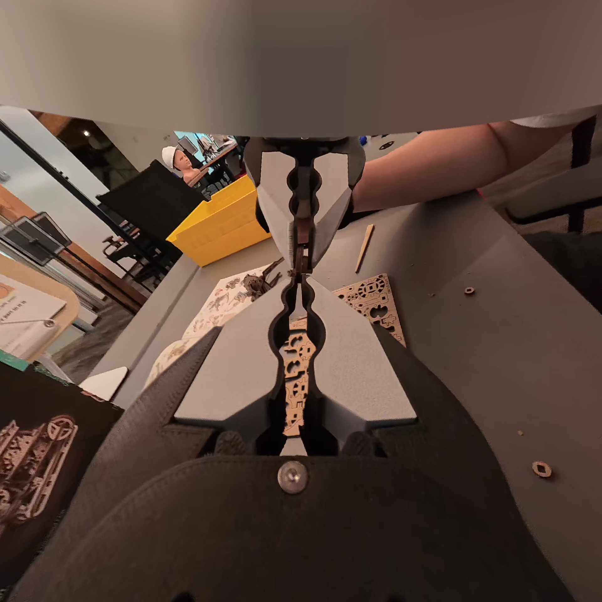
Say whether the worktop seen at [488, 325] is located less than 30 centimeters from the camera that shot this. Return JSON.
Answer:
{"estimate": true}
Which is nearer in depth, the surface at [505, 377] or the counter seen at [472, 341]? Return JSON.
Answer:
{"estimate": "surface at [505, 377]"}
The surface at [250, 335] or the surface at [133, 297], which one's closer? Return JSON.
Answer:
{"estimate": "surface at [250, 335]"}
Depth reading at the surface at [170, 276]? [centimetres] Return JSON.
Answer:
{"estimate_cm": 75.4}
